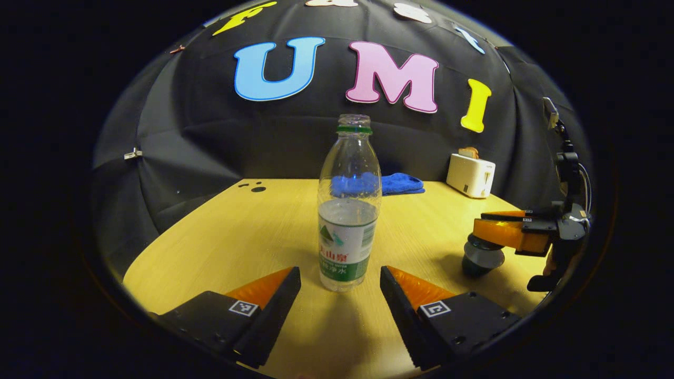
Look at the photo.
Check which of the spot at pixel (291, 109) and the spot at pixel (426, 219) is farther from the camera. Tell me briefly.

The spot at pixel (291, 109) is further.

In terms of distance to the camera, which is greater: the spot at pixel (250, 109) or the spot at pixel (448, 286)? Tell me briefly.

The spot at pixel (250, 109), by depth.

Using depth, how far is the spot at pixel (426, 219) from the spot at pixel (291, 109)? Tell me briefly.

Approximately 0.525 meters.

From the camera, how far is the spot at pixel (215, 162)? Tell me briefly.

Its depth is about 0.510 meters.

